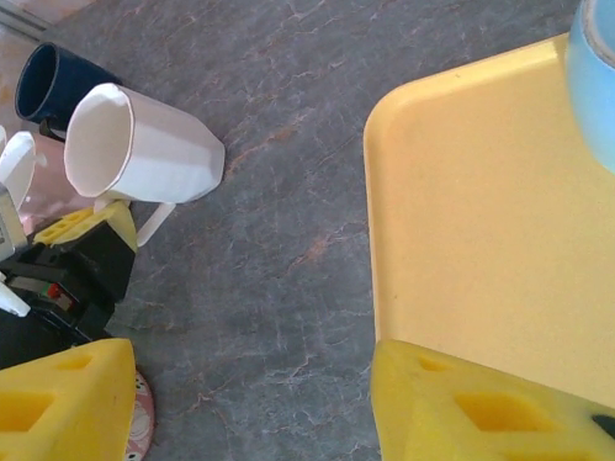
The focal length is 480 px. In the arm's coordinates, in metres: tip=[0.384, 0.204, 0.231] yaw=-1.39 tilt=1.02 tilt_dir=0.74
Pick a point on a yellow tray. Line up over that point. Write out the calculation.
Yellow tray: at (507, 239)
Spot straight below the gripper: (524, 359)
Error right in the image ≈ 0.003 m
Error up in the image ≈ 0.061 m
Image right, in the arm's axes = (cos(yaw), sin(yaw)) = (cos(-1.39), sin(-1.39)) = (0.180, -0.984)
Image up, in the arm's axes = (-sin(yaw), cos(yaw)) = (0.984, 0.180)
Move = error right × image right + error up × image up = 0.003 × (0.180, -0.984) + 0.061 × (0.984, 0.180) = (0.061, 0.008) m
Target = tip + move = (0.384, 0.204) + (0.061, 0.008) = (0.445, 0.212) m
Distance to move = √(0.061² + 0.008²) = 0.062 m
Lined up before moving (within 0.02 m)? 0.062 ≥ 0.02, so no
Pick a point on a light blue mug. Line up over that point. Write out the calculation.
Light blue mug: at (605, 40)
Spot straight below the gripper: (524, 359)
Error right in the image ≈ 0.067 m
Error up in the image ≈ 0.102 m
Image right, in the arm's axes = (cos(yaw), sin(yaw)) = (cos(-1.39), sin(-1.39)) = (0.180, -0.984)
Image up, in the arm's axes = (-sin(yaw), cos(yaw)) = (0.984, 0.180)
Move = error right × image right + error up × image up = 0.067 × (0.180, -0.984) + 0.102 × (0.984, 0.180) = (0.112, -0.048) m
Target = tip + move = (0.384, 0.204) + (0.112, -0.048) = (0.496, 0.156) m
Distance to move = √(0.112² + (-0.048)²) = 0.122 m
Lined up before moving (within 0.02 m)? 0.122 ≥ 0.02, so no
